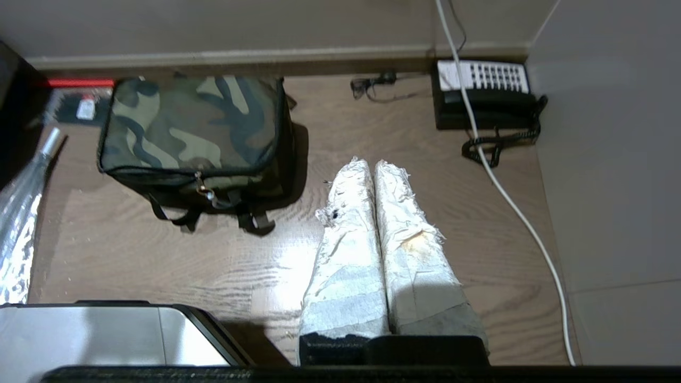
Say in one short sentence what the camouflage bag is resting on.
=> The camouflage bag is resting on a brown wood-grain surface.
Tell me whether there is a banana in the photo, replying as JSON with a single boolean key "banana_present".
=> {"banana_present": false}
How far away from the viewer does point (468, 245) sit?
=> 67.8 centimetres
how far away is the black telephone at (482, 93) from the camera in this shot
=> 70.6 centimetres
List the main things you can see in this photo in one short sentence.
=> I can see a camouflage bag, a desk telephone, a white cable, a clear plastic-looking item, a silver-grey object with dark edges, and the gripper's two whitish wrapped fingers.
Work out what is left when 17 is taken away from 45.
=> 28 is left
Could you tell me how far apart the black telephone at (482, 93) and point (90, 248) really are?
=> 87.7 centimetres
